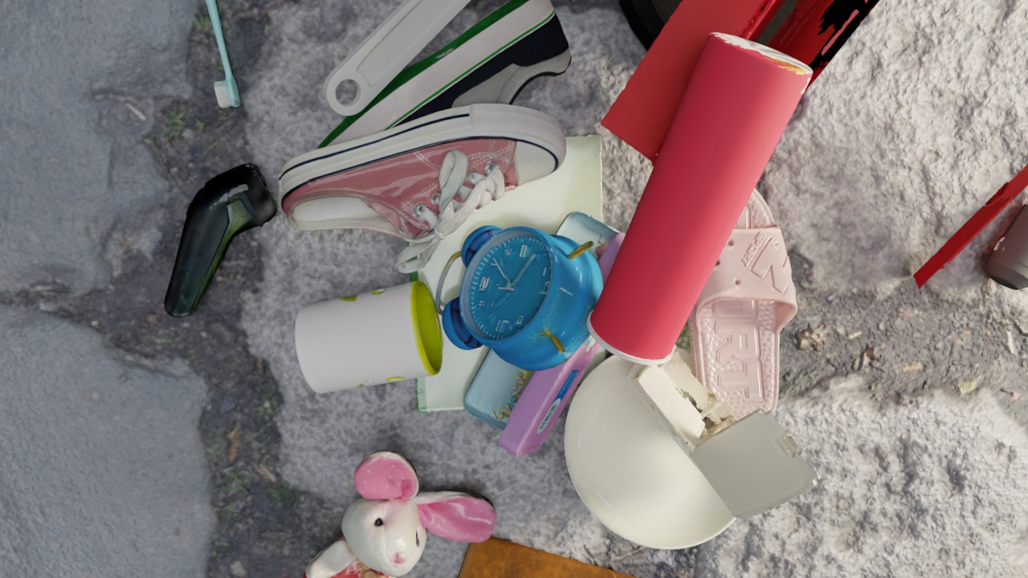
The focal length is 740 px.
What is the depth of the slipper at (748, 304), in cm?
65.6
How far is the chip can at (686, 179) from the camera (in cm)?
50.4
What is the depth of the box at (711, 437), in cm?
57.5
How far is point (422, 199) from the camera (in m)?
0.551
